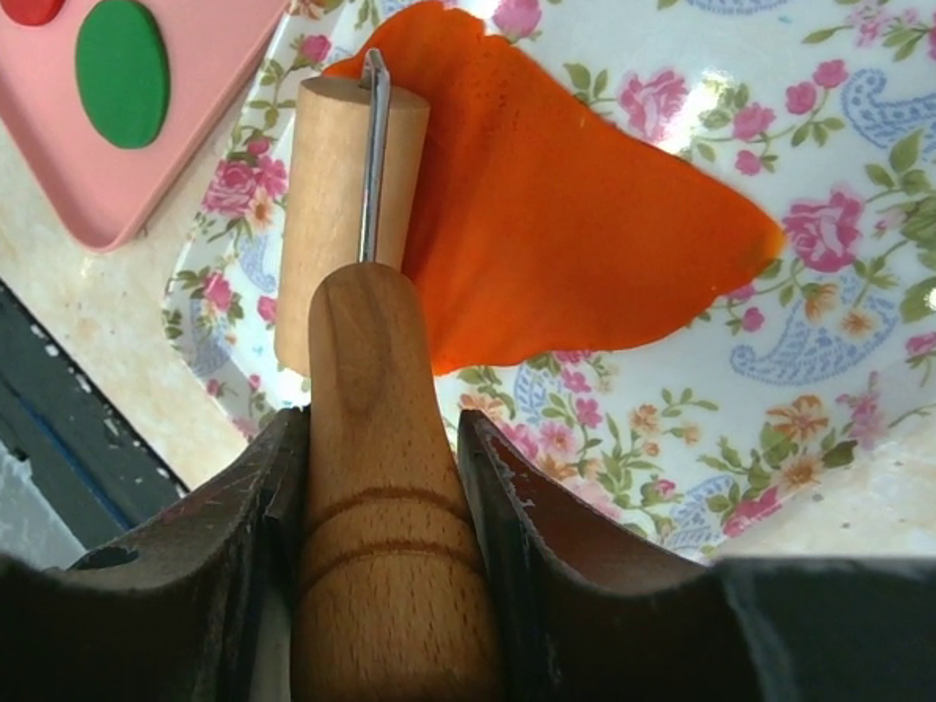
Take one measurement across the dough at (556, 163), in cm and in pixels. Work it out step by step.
Real size ≈ 9.6 cm
Opposite edges: (512, 44), (626, 348)
Size in pixels = √((626 − 512)² + (348 − 44)²) = 325 px
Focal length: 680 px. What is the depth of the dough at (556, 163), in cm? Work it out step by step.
Distance = focal length × real size / size in pixels = 680 × 9.6 / 325 = 20.1 cm
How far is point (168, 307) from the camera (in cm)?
31.5
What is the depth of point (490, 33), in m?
0.20
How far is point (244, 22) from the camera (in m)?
0.26
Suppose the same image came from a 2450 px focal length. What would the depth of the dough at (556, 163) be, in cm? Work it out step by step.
Distance = focal length × real size / size in pixels = 2450 × 9.6 / 325 = 72.4 cm
